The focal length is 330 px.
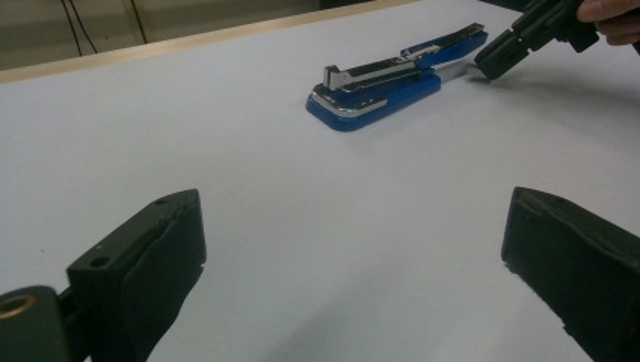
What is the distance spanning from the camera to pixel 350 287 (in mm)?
164

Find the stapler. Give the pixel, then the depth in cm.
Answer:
[385,79], 28.0 cm

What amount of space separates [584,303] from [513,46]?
30.5 centimetres

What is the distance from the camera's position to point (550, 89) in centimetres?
33.0

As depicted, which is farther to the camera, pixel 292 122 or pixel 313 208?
pixel 292 122

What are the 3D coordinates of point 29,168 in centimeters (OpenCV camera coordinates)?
(-19.5, -0.9, 21.8)

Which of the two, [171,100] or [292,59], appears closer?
[171,100]

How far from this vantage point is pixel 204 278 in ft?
0.540

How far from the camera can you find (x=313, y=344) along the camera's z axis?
0.143 metres

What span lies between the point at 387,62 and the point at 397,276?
0.196 m

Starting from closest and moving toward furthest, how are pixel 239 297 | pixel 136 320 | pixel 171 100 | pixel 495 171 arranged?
pixel 136 320 → pixel 239 297 → pixel 495 171 → pixel 171 100

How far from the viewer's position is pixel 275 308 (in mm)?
154

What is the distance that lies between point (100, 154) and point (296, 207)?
14.9 centimetres

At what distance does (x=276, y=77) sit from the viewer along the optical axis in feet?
1.076

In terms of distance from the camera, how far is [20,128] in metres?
0.250

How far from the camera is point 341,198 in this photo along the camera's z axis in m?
0.209

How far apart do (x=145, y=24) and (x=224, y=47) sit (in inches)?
46.02

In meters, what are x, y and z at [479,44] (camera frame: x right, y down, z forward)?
(0.168, -0.145, 0.344)
